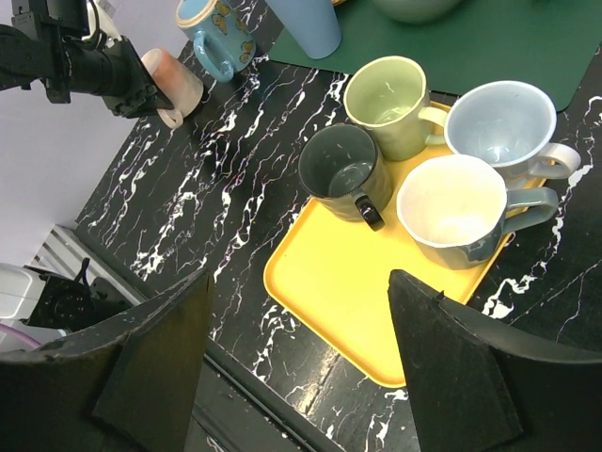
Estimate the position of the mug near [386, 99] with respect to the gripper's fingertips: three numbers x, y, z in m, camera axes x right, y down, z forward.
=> (0.098, -0.173, 0.283)
